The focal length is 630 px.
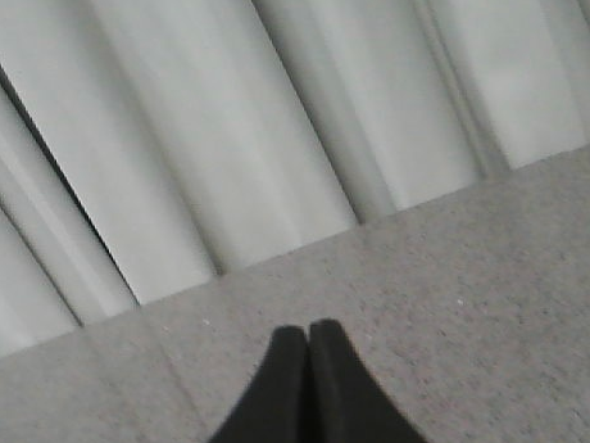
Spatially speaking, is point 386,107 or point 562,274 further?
point 386,107

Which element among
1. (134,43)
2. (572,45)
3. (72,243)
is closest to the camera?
(572,45)

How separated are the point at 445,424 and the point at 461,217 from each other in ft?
0.867

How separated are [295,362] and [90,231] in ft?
2.100

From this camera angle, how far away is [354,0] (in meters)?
0.593

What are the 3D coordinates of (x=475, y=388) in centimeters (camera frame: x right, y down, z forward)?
(11.1, 10.2, 38.9)

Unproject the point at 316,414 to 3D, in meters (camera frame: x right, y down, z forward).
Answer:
(0.003, 0.027, 0.091)

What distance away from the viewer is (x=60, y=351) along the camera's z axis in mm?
695

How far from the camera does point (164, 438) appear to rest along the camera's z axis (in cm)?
47.1

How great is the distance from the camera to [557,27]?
23.44 inches

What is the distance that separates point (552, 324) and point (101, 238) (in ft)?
1.569

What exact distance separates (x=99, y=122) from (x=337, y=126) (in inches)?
9.61

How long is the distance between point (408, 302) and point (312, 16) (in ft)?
0.978

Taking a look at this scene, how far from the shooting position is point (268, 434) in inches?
3.09

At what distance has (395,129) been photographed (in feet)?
2.092

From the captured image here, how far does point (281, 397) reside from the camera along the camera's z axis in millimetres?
87

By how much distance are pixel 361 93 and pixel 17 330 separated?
0.477 m

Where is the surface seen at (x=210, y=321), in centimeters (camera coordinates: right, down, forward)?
(-8.1, 9.6, 61.3)

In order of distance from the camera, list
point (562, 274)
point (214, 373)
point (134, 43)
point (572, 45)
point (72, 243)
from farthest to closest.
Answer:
point (72, 243) → point (134, 43) → point (572, 45) → point (214, 373) → point (562, 274)

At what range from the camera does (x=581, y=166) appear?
59.2cm

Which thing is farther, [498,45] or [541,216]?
[498,45]

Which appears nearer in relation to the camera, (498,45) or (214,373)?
(214,373)

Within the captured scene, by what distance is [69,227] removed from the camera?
68.8 centimetres
